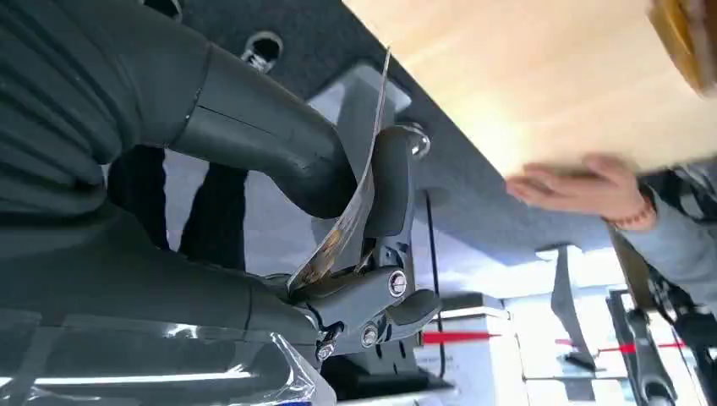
Q1. Seen from the camera, which is farther off, the spot at (305,245) or the spot at (643,315)?
A1. The more distant is the spot at (305,245).

Q2. Camera distance of the spot at (291,267) (feet)?
A2. 13 feet from the camera.

Q3. Say which is nearer to the lens: the spot at (546,181) or the spot at (250,52).
A3. The spot at (546,181).

Q4. Depth of the spot at (264,266) from the viewer (feet)?
A4. Around 12 feet.

Q5. How far back from the lens is the spot at (556,216) (feet)?
A5. 9 feet.

Q6. What's the 3D distance the spot at (643,315) to the spot at (291,267) (feet)?
A6. Best guess: 10 feet.

Q7. Find the real distance, not the image one, between the spot at (264,266) and the spot at (556,216). Answer in feet.
A7. They're about 9 feet apart.

